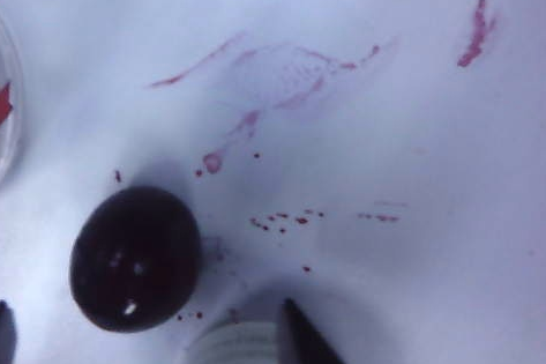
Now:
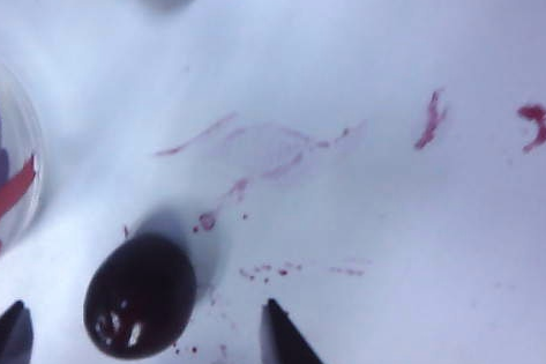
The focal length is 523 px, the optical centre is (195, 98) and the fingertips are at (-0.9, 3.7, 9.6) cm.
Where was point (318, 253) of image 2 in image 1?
[343, 198]
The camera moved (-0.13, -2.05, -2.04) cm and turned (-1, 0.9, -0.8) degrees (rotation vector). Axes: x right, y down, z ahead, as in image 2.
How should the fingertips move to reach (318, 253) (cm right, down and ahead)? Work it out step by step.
Match in image 1: (343, 198)
Lens distortion: small
With the camera's turn undone = (343, 198) rotated by (1, -0.9, 0.8) degrees = (332, 190)
Shift in y = 190 - 253 = -63 px
Pixels from centre = 190 - 98 = 92 px
Depth = (focal length · move down - pixels from centre · move ahead) / shift = (523 · (-2.05) - 92 · (-2.04)) / (-63) = (-1072.15 - (-187.68)) / (-63) = -884.47 / (-63) = 14.0 cm
Right of the camera = (x - centre x) · depth / focal length = (318 - 195) · 14.0 / 523 = 3.3 cm
Down from the camera = (y - centre y) · depth / focal length = (253 - 98) · 14.0 / 523 = 4.1 cm
From the fingertips = (right, down, depth) - fingertips = (3.3, 4.1, 14.0) - (-0.9, 3.7, 9.6) = (4.2, 0.4, 4.4) cm
Is that point where the fingertips would close? no
